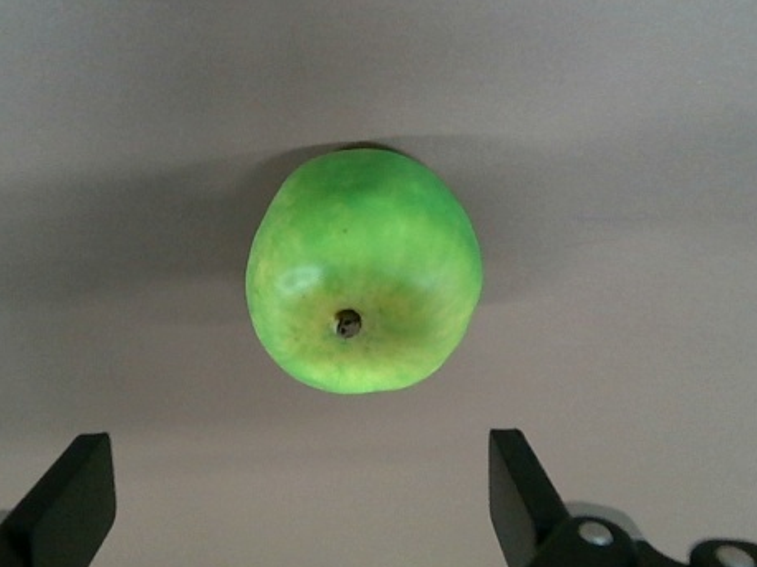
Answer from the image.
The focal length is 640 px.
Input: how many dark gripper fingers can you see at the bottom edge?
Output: Two fingers
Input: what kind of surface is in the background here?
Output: It's a plain, smooth grey surface with soft shadows on it.
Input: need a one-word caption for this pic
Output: Fruit
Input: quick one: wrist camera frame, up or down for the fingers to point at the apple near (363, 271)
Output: up
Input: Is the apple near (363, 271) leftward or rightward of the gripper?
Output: right
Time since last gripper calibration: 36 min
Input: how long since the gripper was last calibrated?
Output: 36 min
